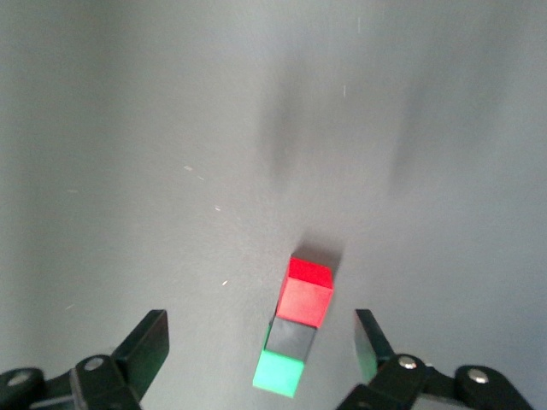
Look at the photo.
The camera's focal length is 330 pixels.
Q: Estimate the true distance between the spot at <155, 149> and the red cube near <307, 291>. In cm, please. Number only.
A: 15.9
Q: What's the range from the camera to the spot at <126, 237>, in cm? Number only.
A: 28.0
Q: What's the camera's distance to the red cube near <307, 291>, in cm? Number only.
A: 22.7
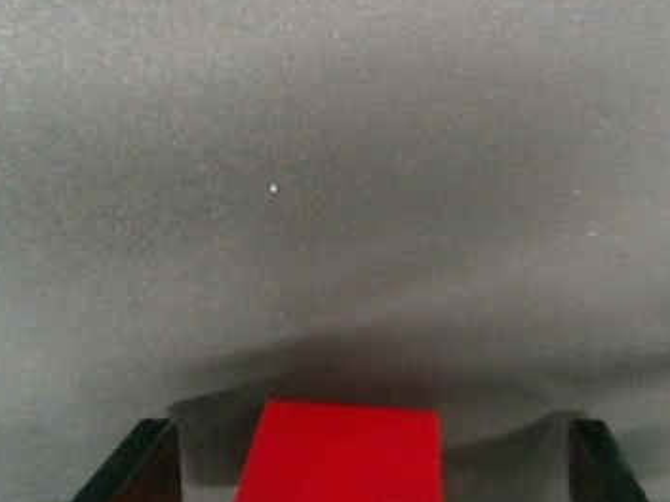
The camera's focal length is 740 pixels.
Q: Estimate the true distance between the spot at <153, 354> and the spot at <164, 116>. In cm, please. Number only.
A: 4.7
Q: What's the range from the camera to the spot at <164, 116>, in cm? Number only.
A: 13.0
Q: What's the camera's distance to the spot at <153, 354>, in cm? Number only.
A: 14.8
